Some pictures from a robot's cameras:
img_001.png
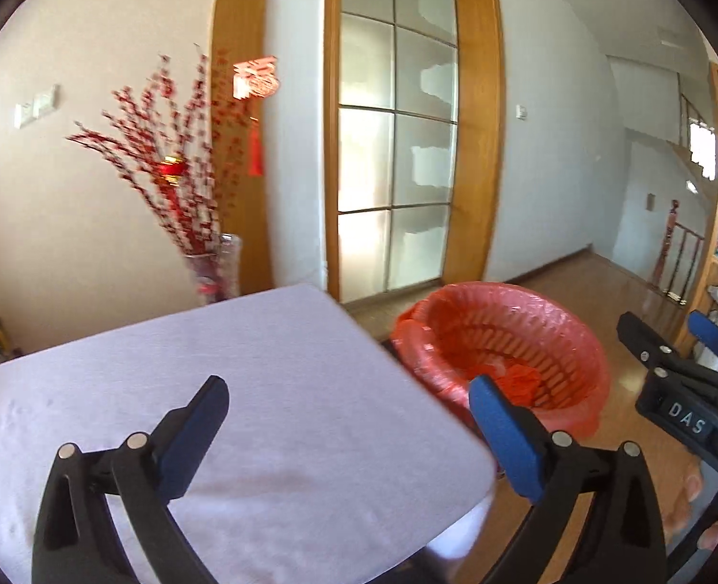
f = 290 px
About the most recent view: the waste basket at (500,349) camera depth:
47.8 cm
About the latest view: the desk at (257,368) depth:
28.7 cm
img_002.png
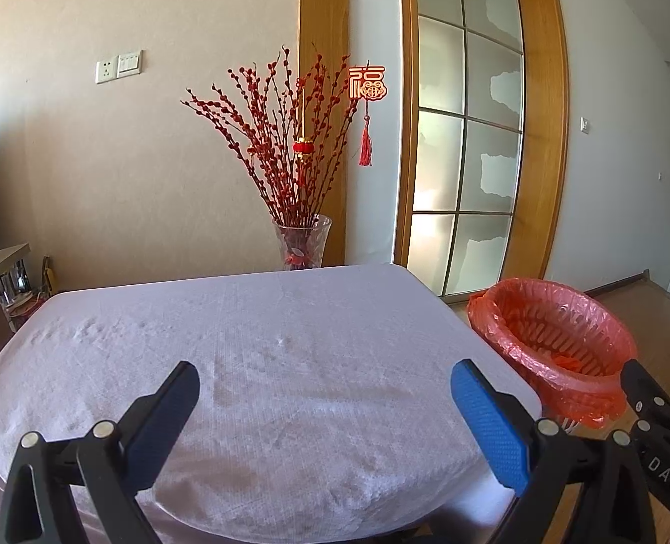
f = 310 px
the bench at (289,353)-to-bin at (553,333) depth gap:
15.7 cm
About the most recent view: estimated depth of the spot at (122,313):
37.3 cm
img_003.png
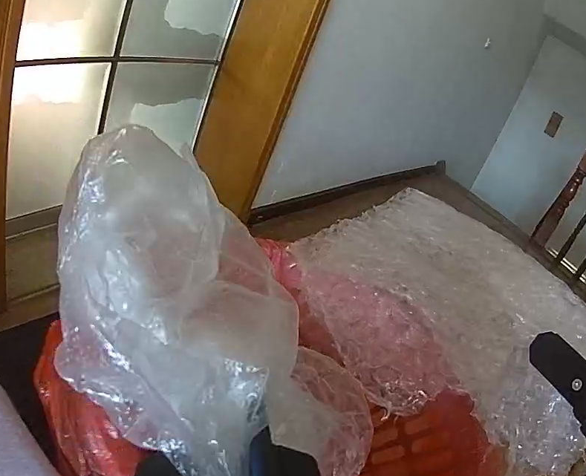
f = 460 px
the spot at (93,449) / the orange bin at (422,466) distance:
25.6 cm
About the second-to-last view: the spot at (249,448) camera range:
20.7 cm
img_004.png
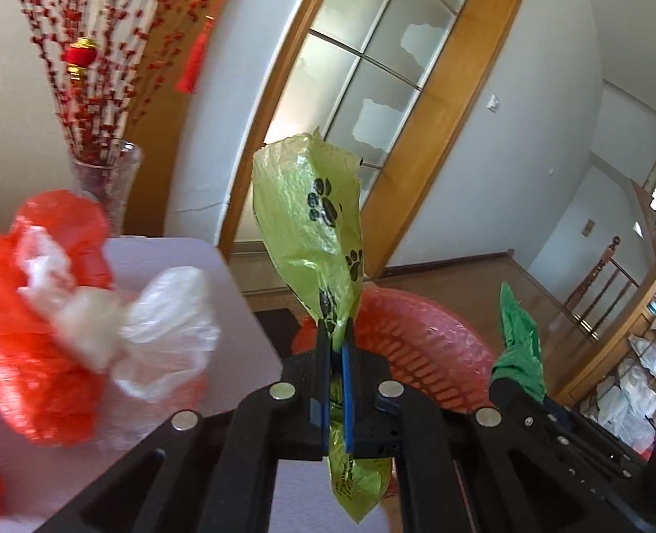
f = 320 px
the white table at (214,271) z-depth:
34.6 cm
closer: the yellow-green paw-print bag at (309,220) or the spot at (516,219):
the yellow-green paw-print bag at (309,220)
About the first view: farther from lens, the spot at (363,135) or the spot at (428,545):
the spot at (363,135)
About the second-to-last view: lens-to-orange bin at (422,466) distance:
31.8 cm
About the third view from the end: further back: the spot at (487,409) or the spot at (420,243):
the spot at (420,243)
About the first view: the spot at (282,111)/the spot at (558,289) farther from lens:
the spot at (558,289)
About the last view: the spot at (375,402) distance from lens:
7.8 cm
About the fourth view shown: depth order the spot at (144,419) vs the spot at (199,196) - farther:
the spot at (199,196)
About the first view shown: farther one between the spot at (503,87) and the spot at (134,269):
the spot at (503,87)
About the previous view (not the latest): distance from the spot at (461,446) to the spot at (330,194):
201.7 cm
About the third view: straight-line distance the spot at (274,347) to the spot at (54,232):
145.2 cm
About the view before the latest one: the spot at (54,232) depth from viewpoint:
134.5 cm
